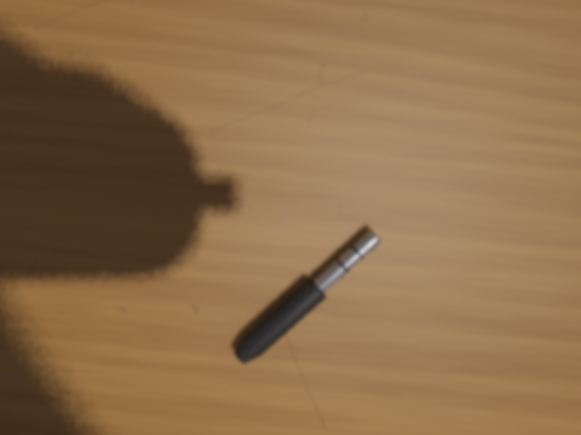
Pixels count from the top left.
quick q: the plug at (301, 301) under 10cm from the cam?
No
Please tell me the depth of the spot at pixel (554, 31) as seen from the camera. I need it in cm. Just the number.
23.6
Estimate how far from the lens the spot at pixel (3, 200) is. I need it in cm. Just the number.
23.1
I'd like the distance from the camera to the spot at pixel (386, 311). I need it in cm. Just the number.
25.3
i need the depth for the spot at pixel (39, 110)
I need it in cm. Just the number.
22.6
Distance between the plug at (301, 301) and the spot at pixel (39, 110) please
I need it in cm. Just the number.
11.8
How far is the spot at pixel (554, 31) to the spot at pixel (3, 200)? I need it in cm. Just the number.
20.6
